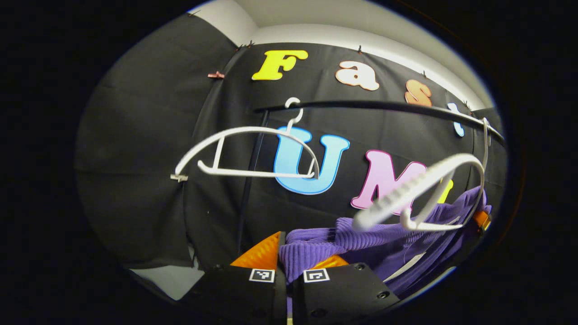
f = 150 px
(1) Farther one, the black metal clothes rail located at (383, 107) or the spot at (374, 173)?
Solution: spot at (374, 173)
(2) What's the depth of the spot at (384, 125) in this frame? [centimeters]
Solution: 54.6
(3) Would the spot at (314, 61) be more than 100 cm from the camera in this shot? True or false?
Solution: False.
